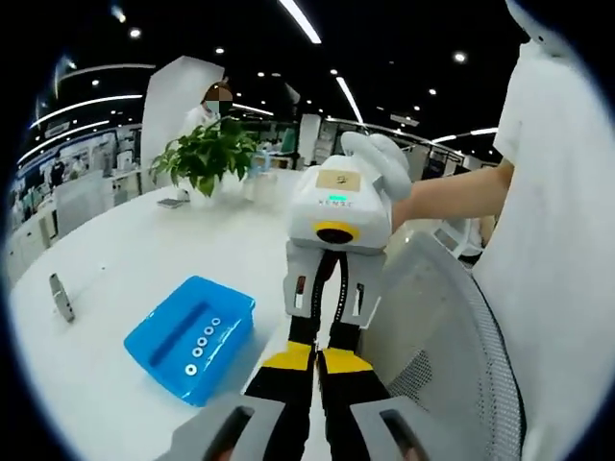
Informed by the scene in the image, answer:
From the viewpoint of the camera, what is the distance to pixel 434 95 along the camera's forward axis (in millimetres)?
2481

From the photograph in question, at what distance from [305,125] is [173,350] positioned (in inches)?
225.00

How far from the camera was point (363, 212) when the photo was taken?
10.5 centimetres

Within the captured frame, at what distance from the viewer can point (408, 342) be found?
0.239 m

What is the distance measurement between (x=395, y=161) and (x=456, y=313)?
0.197m

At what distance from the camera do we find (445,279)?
0.792 ft

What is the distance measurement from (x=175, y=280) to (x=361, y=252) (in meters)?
0.363

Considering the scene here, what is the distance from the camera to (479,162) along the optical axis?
393.7 cm

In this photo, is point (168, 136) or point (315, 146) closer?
point (168, 136)

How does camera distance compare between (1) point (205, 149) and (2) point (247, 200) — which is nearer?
(1) point (205, 149)

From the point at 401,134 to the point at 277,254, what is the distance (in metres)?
5.837

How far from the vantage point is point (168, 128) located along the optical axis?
1.717 meters

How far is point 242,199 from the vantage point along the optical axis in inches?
30.81

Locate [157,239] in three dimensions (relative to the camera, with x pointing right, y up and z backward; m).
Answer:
(-0.451, 0.030, -0.432)

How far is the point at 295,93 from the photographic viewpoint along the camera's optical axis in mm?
1504

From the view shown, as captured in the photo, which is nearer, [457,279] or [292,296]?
[292,296]

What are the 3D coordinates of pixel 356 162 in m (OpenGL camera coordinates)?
(0.023, 0.054, -0.116)
